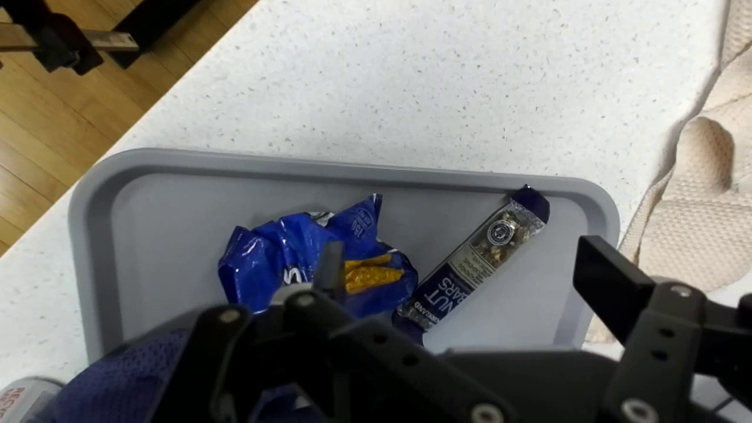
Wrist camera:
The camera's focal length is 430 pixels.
**Question:** How wide should I open the fingers to get around the nut bar? Answer "None" if you can't see it.
**Answer:** About 34 millimetres

**Question:** Where in the image can you see the crumpled blue snack bag? Answer "None" if you can't see it.
**Answer:** (265, 258)

**Question:** Find the grey tray and give the pixel. Answer "None" if you can't see it.
**Answer:** (164, 229)

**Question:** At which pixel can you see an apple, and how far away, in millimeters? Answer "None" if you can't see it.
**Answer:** None

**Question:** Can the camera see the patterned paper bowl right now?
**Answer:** No

